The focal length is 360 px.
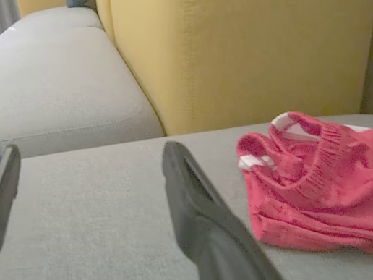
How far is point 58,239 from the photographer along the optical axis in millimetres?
279

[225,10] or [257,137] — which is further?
[225,10]

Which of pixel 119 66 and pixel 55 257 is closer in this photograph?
pixel 55 257

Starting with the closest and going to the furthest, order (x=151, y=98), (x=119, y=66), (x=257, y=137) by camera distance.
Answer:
(x=257, y=137)
(x=151, y=98)
(x=119, y=66)

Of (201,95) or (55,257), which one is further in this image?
(201,95)

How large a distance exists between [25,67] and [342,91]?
2.324ft

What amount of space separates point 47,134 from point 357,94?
0.51m

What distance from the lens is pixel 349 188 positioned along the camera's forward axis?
11.49 inches

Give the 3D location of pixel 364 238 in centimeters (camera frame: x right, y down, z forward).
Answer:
(11.4, 6.5, 27.4)

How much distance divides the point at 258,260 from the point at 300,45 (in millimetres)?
551

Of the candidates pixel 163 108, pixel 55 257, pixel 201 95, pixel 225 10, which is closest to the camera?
pixel 55 257

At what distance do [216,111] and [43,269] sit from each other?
0.41 m

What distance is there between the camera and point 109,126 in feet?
2.05

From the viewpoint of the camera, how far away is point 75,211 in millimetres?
314

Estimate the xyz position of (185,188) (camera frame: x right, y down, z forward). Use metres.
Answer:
(-0.001, 0.012, 0.091)

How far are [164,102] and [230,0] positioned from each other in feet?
0.71

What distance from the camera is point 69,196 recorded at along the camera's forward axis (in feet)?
1.10

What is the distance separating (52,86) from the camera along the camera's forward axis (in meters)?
0.72

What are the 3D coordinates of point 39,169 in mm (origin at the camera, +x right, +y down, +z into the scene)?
(-169, 36, 393)

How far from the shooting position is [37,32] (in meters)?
1.48

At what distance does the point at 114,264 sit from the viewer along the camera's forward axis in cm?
25.9

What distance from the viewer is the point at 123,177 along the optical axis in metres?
0.37

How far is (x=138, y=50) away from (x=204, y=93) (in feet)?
1.08
